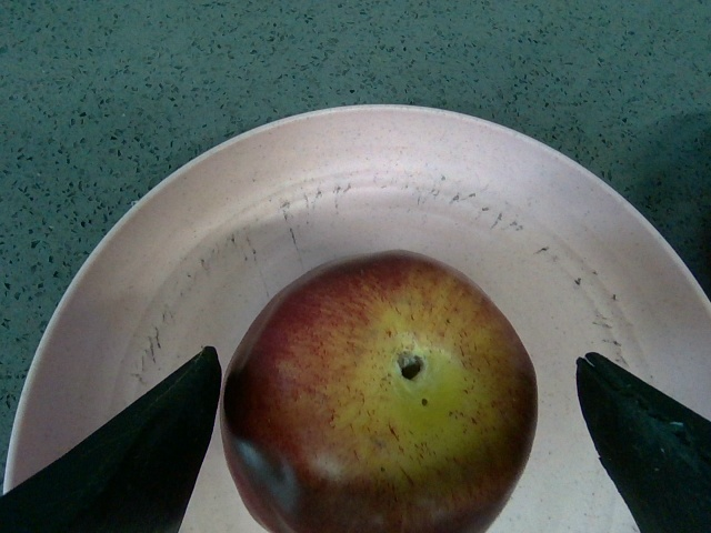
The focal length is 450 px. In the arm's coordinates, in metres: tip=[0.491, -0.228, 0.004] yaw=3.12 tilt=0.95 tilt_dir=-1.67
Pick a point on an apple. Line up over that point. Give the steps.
Apple: pixel (378, 389)
Spot straight below the gripper: (393, 366)
Offset right in the image ≈ -0.007 m
Offset up in the image ≈ -0.008 m
Image right, in the arm's axes = (cos(yaw), sin(yaw)) = (cos(3.12), sin(3.12)) = (-1.000, 0.022)
Image up, in the arm's axes = (-sin(yaw), cos(yaw)) = (-0.022, -1.000)
Move = offset right * image right + offset up * image up = -0.007 * (-1.000, 0.022) + (-0.008) * (-0.022, -1.000) = (0.007, 0.008) m
Target = tip + move = (0.491, -0.228) + (0.007, 0.008) = (0.498, -0.220) m
Length of the move = sqrt(0.007^2 + 0.008^2) = 0.011 m
Lined up to begin with (within 0.02 m)? 0.011 < 0.02, so yes
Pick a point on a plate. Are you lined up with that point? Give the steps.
Plate: pixel (333, 167)
Spot straight below the gripper: (393, 366)
Offset right in the image ≈ -0.014 m
Offset up in the image ≈ 0.085 m
Image right, in the arm's axes = (cos(yaw), sin(yaw)) = (cos(3.12), sin(3.12)) = (-1.000, 0.022)
Image up, in the arm's axes = (-sin(yaw), cos(yaw)) = (-0.022, -1.000)
Move = offset right * image right + offset up * image up = -0.014 * (-1.000, 0.022) + 0.085 * (-0.022, -1.000) = (0.012, -0.085) m
Target = tip + move = (0.491, -0.228) + (0.012, -0.085) = (0.503, -0.313) m
Length of the move = sqrt(0.012^2 + (-0.085)^2) = 0.086 m
Lined up (within 0.02 m)? 0.086 >= 0.02, so no
